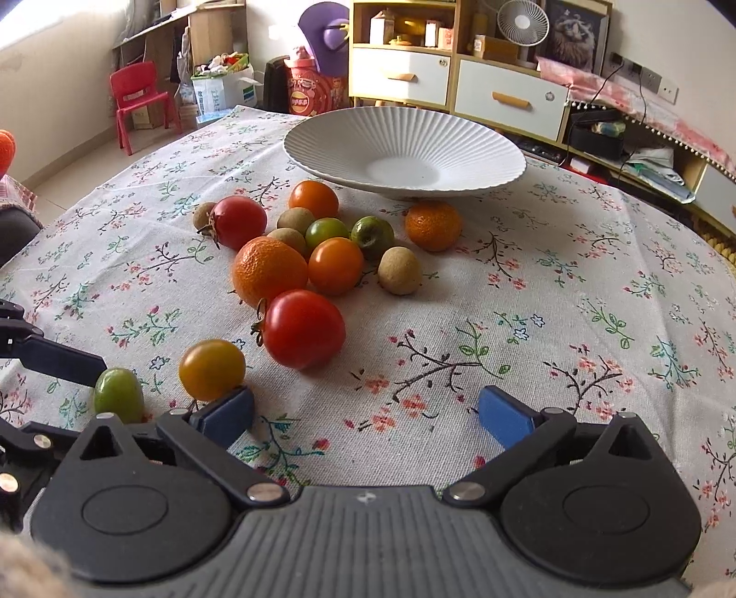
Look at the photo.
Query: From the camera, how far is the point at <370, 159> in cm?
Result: 30.5
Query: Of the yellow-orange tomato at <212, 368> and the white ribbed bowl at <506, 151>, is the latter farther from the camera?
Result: yep
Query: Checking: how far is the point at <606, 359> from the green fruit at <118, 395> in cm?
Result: 25.2
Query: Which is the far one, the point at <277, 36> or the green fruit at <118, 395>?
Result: point at <277, 36>
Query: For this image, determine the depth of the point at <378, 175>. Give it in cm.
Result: 28.7
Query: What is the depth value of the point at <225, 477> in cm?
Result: 5.9
